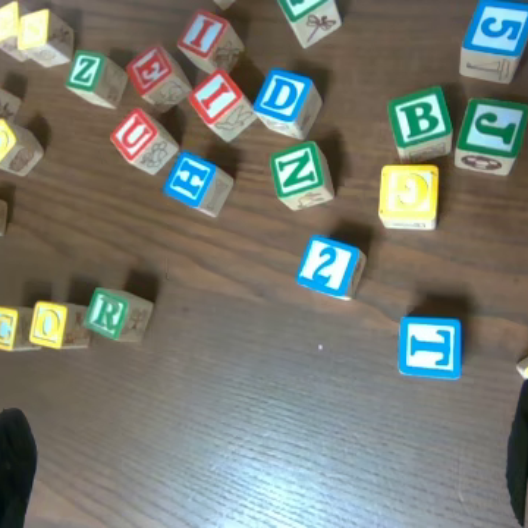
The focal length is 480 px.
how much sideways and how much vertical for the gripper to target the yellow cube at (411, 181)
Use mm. 83mm to the right and 3mm up
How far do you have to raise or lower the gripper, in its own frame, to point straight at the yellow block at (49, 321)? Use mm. 107mm down
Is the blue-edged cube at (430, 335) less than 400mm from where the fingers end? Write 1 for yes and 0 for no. 1
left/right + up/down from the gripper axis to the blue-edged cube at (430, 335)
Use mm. 89mm to the right and 66mm down
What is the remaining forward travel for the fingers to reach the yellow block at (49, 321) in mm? 214mm
